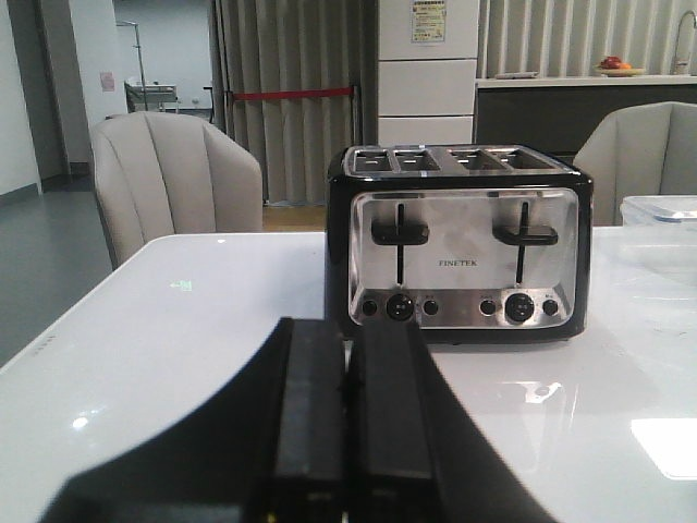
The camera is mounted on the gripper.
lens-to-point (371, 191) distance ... 493 mm
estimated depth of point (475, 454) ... 76 mm
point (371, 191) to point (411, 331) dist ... 384 mm
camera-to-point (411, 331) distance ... 114 mm
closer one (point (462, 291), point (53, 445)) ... point (53, 445)
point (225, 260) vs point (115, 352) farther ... point (225, 260)
